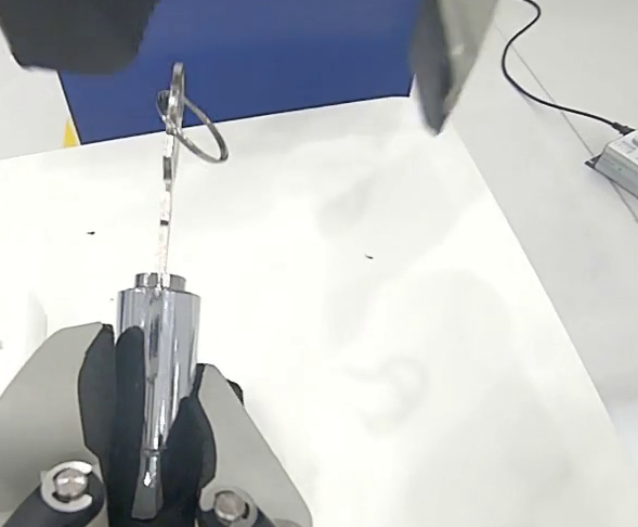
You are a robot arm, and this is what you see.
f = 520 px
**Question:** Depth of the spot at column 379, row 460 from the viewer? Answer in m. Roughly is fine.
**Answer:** around 0.35 m

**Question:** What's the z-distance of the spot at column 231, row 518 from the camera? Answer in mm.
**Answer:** around 82 mm

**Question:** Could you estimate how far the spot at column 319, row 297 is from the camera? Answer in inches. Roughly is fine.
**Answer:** around 17 in

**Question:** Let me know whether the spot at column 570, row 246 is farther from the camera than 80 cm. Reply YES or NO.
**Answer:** YES

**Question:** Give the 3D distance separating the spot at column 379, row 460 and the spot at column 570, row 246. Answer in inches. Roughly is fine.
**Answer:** around 45 in

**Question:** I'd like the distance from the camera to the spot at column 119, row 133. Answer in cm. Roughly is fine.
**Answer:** around 65 cm

